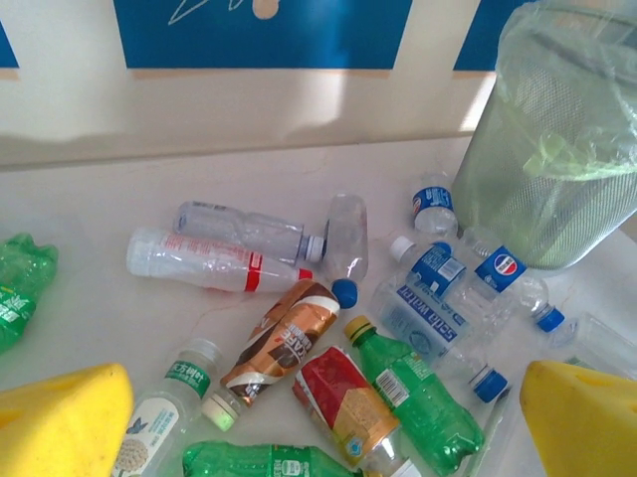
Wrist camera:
* **the green bottle at pixel x=441, y=427 left or right of hand:** Right
* **the green bottle at pixel x=441, y=427 distance along gripper axis:** 16.4 centimeters
* **Wrist camera up/down from the tool axis toward the green bottle at pixel x=441, y=427:** Down
